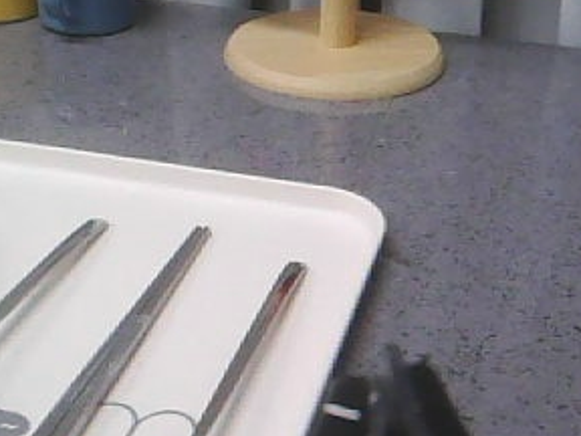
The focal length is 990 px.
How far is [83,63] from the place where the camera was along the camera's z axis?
0.659m

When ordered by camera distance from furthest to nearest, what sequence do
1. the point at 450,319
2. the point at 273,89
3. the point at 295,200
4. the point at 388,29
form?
1. the point at 388,29
2. the point at 273,89
3. the point at 295,200
4. the point at 450,319

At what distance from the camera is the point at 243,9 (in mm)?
772

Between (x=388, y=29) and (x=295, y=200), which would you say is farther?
(x=388, y=29)

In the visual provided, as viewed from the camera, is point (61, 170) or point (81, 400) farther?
point (61, 170)

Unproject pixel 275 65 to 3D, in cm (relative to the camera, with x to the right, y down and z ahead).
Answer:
(-1.0, -9.8, 63.5)

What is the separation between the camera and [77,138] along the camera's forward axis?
56.2 cm

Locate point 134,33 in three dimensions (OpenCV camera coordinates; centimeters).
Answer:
(-11.1, -13.2, 71.5)

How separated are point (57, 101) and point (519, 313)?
0.320 meters

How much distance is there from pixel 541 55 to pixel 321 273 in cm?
33.2

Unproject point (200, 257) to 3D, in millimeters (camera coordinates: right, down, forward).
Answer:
(-40, 18, 454)

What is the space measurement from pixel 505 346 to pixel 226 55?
331 millimetres

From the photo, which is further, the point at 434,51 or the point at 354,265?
the point at 434,51

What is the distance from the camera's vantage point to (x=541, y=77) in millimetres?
656

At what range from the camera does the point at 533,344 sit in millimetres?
403

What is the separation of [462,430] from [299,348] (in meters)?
0.306

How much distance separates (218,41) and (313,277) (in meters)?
0.308

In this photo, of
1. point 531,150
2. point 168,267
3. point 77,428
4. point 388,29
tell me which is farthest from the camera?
point 388,29

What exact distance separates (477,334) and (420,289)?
0.124ft

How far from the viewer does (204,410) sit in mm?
367

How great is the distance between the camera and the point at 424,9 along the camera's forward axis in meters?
0.733

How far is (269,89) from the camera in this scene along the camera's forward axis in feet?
2.060

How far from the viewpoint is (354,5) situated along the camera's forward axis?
660mm
